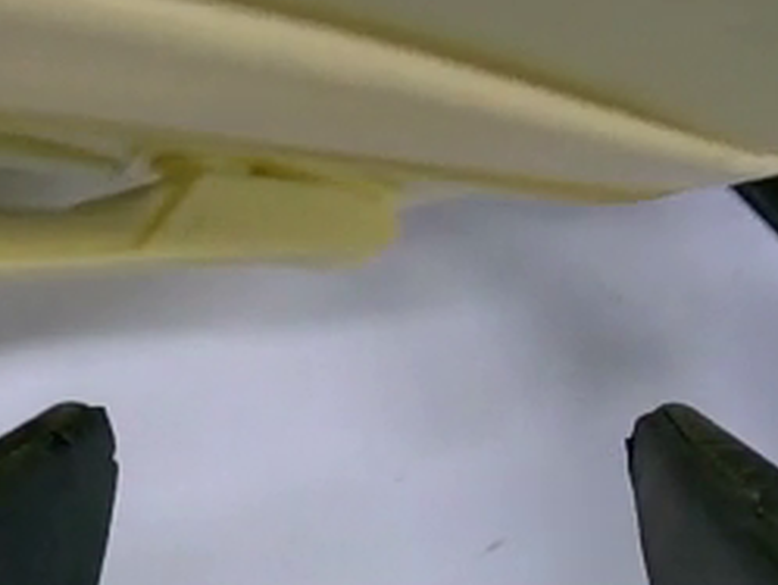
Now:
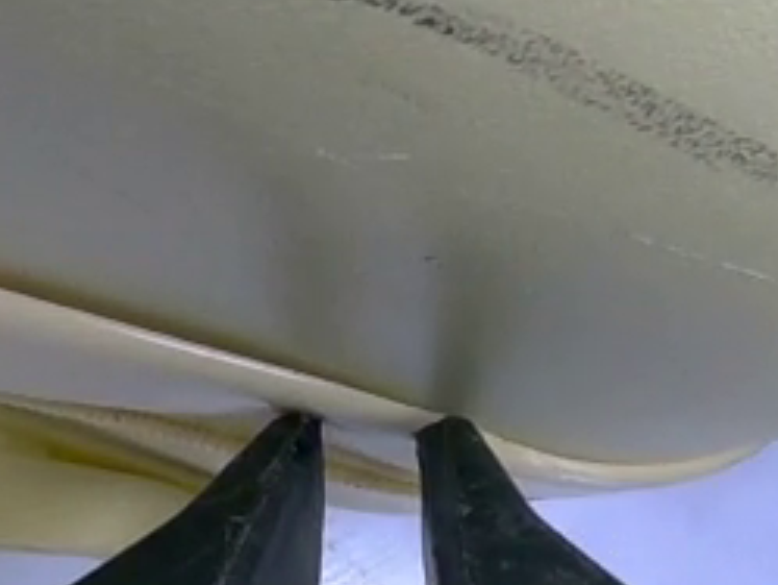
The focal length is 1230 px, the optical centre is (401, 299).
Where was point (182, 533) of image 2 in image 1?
on the gripper
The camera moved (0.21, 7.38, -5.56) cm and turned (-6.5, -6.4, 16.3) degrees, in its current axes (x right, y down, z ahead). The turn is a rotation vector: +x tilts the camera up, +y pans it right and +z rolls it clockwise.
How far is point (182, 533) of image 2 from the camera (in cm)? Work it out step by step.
Match in image 1: it moves with the camera, so can't triangulate
Depth ≈ 10.3 cm
